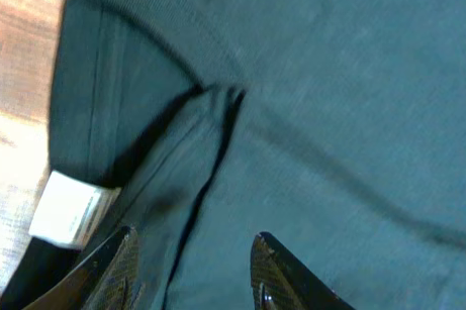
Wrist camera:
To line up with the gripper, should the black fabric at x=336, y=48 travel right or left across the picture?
left
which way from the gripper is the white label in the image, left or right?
left
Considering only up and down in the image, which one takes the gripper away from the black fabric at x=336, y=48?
down
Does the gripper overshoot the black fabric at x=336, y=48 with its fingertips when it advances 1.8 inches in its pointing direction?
no
